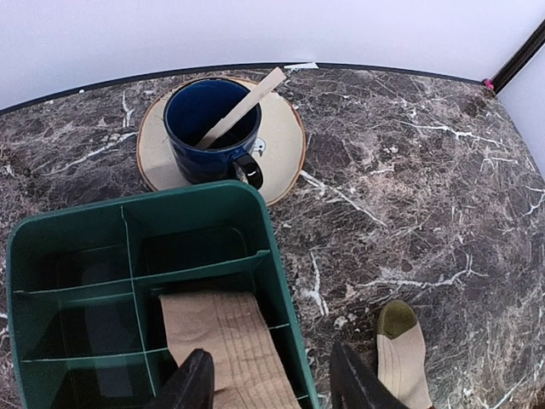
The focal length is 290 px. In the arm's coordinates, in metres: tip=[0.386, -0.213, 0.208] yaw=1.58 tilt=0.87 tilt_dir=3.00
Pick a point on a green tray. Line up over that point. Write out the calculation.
Green tray: at (91, 267)
Spot straight below the gripper: (242, 345)
Gap right in the picture ≈ -0.156 m
Gap up in the picture ≈ 0.066 m
Picture right, in the arm's axes = (cos(yaw), sin(yaw)) = (cos(1.58), sin(1.58)) = (-0.009, 1.000)
Picture up, in the arm's axes = (-sin(yaw), cos(yaw)) = (-1.000, -0.009)
Move = gap right * picture right + gap up * picture up = -0.156 * (-0.009, 1.000) + 0.066 * (-1.000, -0.009) = (-0.065, -0.157) m
Target = tip + move = (0.386, -0.213) + (-0.065, -0.157) = (0.321, -0.370) m
Length of the move = sqrt((-0.065)^2 + (-0.157)^2) = 0.170 m
Lined up before the move (within 0.02 m)? 0.170 >= 0.02, so no
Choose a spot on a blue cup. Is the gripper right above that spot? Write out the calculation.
Blue cup: at (201, 102)
Spot straight below the gripper: (242, 345)
Gap right in the picture ≈ -0.046 m
Gap up in the picture ≈ 0.226 m
Picture right, in the arm's axes = (cos(yaw), sin(yaw)) = (cos(1.58), sin(1.58)) = (-0.009, 1.000)
Picture up, in the arm's axes = (-sin(yaw), cos(yaw)) = (-1.000, -0.009)
Move = gap right * picture right + gap up * picture up = -0.046 * (-0.009, 1.000) + 0.226 * (-1.000, -0.009) = (-0.226, -0.048) m
Target = tip + move = (0.386, -0.213) + (-0.226, -0.048) = (0.160, -0.261) m
Length of the move = sqrt((-0.226)^2 + (-0.048)^2) = 0.231 m
Lined up (within 0.02 m)? 0.231 >= 0.02, so no
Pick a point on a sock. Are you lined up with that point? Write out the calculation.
Sock: at (400, 338)
Spot straight below the gripper: (242, 345)
Gap right in the picture ≈ 0.176 m
Gap up in the picture ≈ -0.008 m, ignoring height (the point only appears above the landing spot because of the viewpoint)
Picture right, in the arm's axes = (cos(yaw), sin(yaw)) = (cos(1.58), sin(1.58)) = (-0.009, 1.000)
Picture up, in the arm's axes = (-sin(yaw), cos(yaw)) = (-1.000, -0.009)
Move = gap right * picture right + gap up * picture up = 0.176 * (-0.009, 1.000) + (-0.008) * (-1.000, -0.009) = (0.006, 0.176) m
Target = tip + move = (0.386, -0.213) + (0.006, 0.176) = (0.392, -0.037) m
Length of the move = sqrt(0.006^2 + 0.176^2) = 0.176 m
Lined up (within 0.02 m)? 0.176 >= 0.02, so no
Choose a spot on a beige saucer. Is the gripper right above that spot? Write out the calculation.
Beige saucer: at (281, 144)
Spot straight below the gripper: (242, 345)
Gap right in the picture ≈ 0.048 m
Gap up in the picture ≈ 0.223 m
Picture right, in the arm's axes = (cos(yaw), sin(yaw)) = (cos(1.58), sin(1.58)) = (-0.009, 1.000)
Picture up, in the arm's axes = (-sin(yaw), cos(yaw)) = (-1.000, -0.009)
Move = gap right * picture right + gap up * picture up = 0.048 * (-0.009, 1.000) + 0.223 * (-1.000, -0.009) = (-0.223, 0.046) m
Target = tip + move = (0.386, -0.213) + (-0.223, 0.046) = (0.163, -0.167) m
Length of the move = sqrt((-0.223)^2 + 0.046^2) = 0.228 m
Lined up (within 0.02 m)? 0.228 >= 0.02, so no
